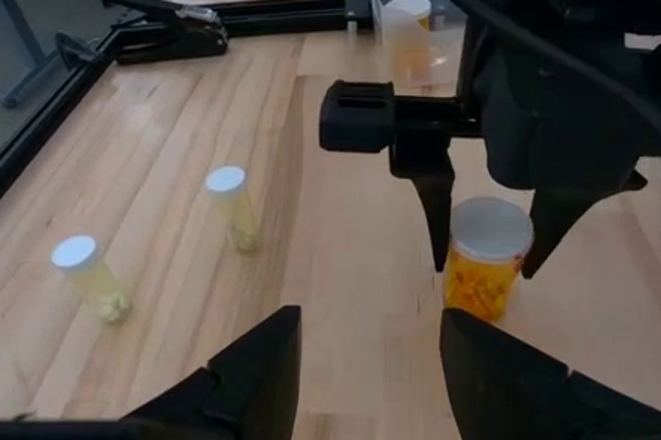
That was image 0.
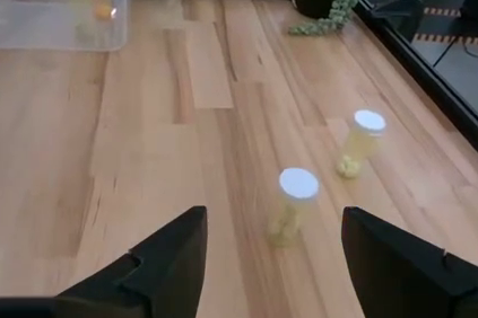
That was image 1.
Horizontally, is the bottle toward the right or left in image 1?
right

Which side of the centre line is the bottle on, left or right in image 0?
left

